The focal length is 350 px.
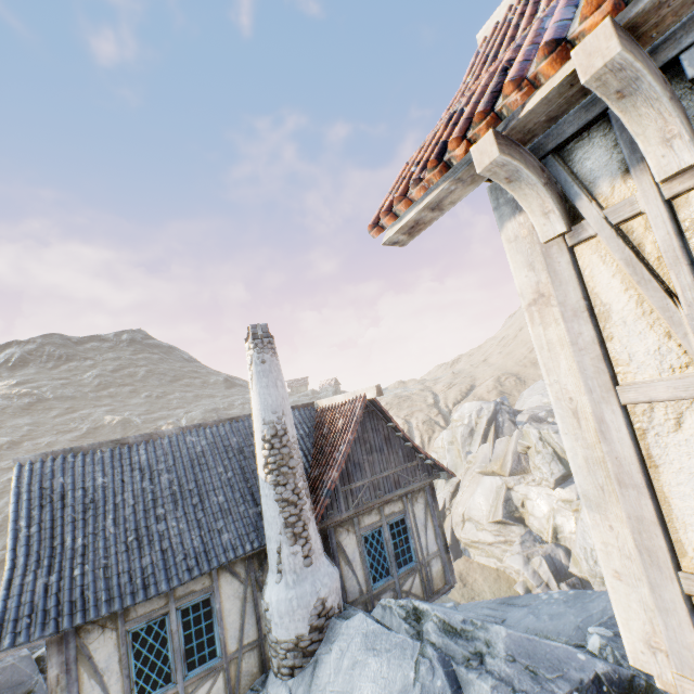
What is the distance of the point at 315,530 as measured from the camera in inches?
308

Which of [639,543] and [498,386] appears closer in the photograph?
[639,543]

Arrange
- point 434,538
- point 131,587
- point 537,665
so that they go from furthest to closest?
point 434,538, point 131,587, point 537,665

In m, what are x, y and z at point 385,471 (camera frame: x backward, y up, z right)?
(-9.68, -3.46, 1.07)

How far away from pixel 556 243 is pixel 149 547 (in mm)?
8837

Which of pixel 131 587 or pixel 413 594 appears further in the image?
pixel 413 594

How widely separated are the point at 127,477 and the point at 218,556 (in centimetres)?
298

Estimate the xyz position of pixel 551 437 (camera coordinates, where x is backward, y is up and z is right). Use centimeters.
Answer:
(-2947, -769, 1736)

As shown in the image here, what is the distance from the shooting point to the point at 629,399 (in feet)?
5.81

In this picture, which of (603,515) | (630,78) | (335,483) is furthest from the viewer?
(335,483)

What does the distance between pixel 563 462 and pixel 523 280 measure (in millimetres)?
31813

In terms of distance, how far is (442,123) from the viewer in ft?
9.21

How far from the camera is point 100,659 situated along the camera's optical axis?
6.33 meters

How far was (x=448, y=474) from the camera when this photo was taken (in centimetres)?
1050

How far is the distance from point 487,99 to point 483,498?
34063mm

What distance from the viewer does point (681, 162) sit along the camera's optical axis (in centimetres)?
147

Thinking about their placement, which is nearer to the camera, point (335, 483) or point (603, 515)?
point (603, 515)

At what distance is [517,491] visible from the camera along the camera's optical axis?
29.1m

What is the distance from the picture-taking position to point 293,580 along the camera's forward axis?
286 inches

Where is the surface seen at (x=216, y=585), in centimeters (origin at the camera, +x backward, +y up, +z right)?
(-754, -517, -284)

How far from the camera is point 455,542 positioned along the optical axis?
29.4m

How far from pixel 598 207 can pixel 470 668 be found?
6989mm

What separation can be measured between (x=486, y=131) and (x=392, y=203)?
0.85 metres
